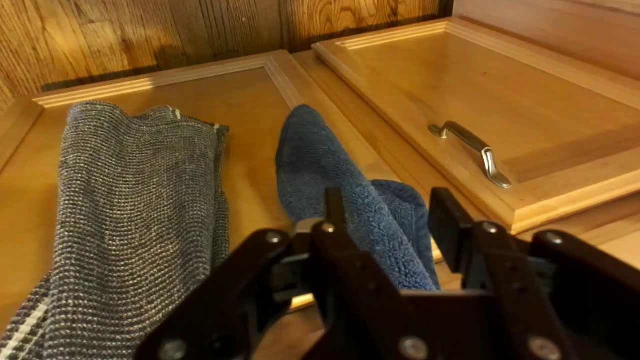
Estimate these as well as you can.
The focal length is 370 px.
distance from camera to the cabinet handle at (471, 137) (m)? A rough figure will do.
0.36 m
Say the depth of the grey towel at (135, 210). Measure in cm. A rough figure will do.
26 cm
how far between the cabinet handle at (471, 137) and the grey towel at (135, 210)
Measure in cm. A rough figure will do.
30 cm
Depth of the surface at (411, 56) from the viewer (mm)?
646 mm
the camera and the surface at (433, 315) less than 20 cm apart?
yes
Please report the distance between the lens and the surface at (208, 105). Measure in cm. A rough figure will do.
54 cm
